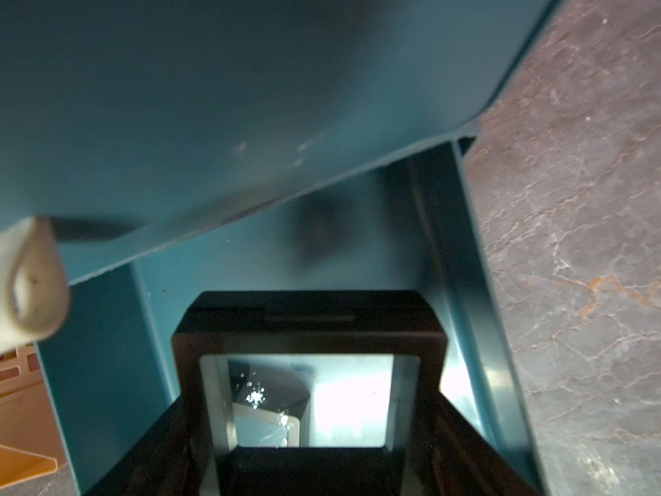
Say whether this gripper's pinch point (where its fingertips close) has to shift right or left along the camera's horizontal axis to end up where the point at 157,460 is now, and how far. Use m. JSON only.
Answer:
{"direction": "left", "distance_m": 0.034}

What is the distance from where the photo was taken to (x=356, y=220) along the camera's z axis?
0.147 m

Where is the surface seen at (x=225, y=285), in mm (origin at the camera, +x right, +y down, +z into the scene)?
(-63, 21, 161)

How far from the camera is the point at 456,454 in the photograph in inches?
2.86

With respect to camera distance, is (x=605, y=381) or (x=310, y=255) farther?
(x=605, y=381)

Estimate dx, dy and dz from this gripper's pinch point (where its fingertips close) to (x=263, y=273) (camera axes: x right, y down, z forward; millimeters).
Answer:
(-31, -35, 61)

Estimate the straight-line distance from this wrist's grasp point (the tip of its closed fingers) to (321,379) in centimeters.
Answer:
6.9

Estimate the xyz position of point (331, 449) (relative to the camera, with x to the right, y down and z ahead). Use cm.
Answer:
(0.0, 6.5, 9.7)

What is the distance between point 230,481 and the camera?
8.5 centimetres

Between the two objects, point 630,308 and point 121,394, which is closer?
point 121,394

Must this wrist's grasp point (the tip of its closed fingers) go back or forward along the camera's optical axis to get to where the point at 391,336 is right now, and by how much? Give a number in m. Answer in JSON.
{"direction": "back", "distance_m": 0.026}

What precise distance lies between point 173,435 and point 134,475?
13 mm

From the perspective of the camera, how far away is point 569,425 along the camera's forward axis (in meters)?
0.192

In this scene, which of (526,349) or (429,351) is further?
(526,349)

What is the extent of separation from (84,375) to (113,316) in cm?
3.1

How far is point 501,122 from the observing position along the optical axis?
0.680 ft

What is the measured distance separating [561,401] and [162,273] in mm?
266

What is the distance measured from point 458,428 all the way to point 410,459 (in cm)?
1.7

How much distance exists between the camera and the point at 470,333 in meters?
0.133

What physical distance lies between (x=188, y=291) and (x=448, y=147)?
0.509ft

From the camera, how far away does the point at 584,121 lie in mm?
198

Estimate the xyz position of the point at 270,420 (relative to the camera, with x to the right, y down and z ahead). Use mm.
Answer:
(-32, 85, 146)

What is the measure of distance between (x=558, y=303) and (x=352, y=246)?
0.490ft

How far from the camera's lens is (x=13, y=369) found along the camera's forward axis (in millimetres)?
211

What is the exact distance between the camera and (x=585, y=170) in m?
0.196

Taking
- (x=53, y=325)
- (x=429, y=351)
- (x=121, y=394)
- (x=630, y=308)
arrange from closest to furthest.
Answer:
(x=53, y=325), (x=429, y=351), (x=121, y=394), (x=630, y=308)

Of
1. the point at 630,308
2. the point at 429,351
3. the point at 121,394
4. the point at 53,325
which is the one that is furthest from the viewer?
the point at 630,308
